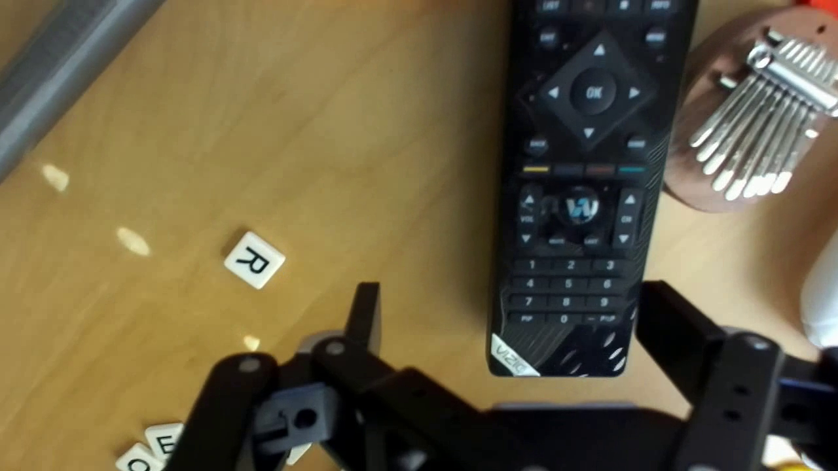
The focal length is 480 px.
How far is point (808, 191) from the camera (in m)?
0.19
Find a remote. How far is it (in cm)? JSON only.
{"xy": [598, 50], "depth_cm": 14.2}
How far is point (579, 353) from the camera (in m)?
0.18
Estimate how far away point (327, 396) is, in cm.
11.2
